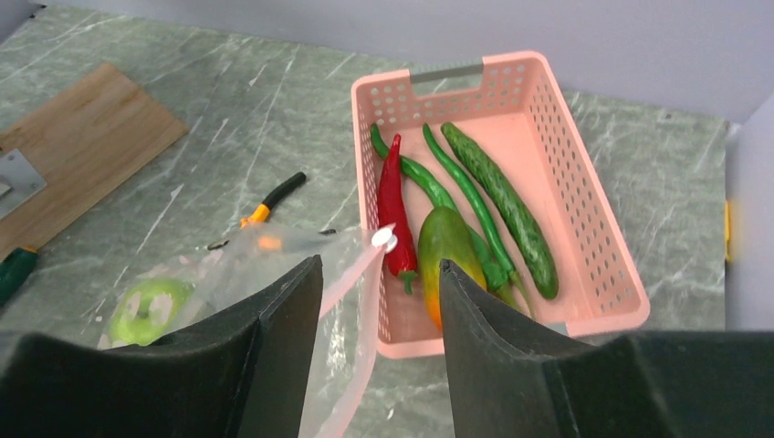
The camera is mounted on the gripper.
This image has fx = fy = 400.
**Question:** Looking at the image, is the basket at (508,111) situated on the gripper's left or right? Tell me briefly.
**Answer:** Should be right.

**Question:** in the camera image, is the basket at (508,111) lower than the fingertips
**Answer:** No.

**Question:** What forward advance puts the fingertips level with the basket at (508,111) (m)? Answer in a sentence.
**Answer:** I'd say 0.33 m.

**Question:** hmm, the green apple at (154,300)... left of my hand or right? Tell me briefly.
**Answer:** The green apple at (154,300)? left.

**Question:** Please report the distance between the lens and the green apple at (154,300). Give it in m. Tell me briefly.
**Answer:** Close to 0.32 m.

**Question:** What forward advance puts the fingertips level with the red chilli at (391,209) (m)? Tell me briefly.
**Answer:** About 0.19 m, forward only.

